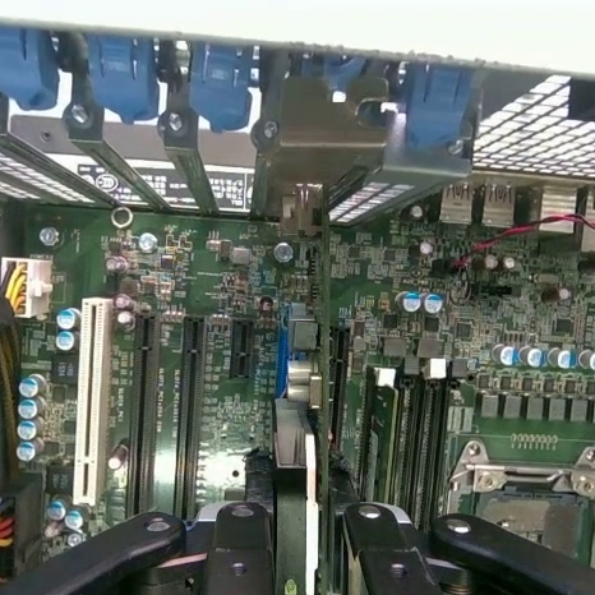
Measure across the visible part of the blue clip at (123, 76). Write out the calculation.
Actual size: about 1.2 cm
Edge pixels: (90, 80), (155, 74)
Apparent size = sqrt((155 - 90)^2 + (80 - 74)^2) = 65 px
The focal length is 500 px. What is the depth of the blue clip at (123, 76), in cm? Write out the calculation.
Distance from the camera = focal length * actual size / apparent size = 500 * 1.2 / 65 = 9.2 cm
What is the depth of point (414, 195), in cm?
14.0
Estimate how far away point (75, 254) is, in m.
0.213
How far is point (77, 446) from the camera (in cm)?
20.7
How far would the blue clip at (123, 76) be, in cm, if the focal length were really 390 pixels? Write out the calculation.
Distance from the camera = focal length * actual size / apparent size = 390 * 1.2 / 65 = 7.2 cm
